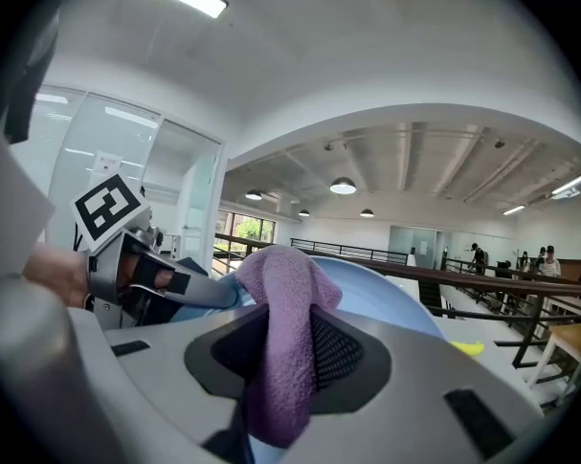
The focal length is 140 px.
<question>Would you say the spot at 308,163 or the spot at 218,131 is farther from the camera? Reply in plain English.</question>
<answer>Of the spot at 308,163 and the spot at 218,131, the one sitting further away is the spot at 308,163.</answer>
<question>in the picture how much farther away the spot at 327,198 is than the spot at 356,152
In metres, please. Roughly is fine. Reply in plain English.</question>
<answer>In this image, the spot at 327,198 is behind the spot at 356,152 by roughly 3.0m.</answer>
<question>Give me the depth of the spot at 419,172. In metres, please. Roughly is fine. Reply in plain English.</question>
<answer>The spot at 419,172 has a depth from the camera of 4.0m.</answer>
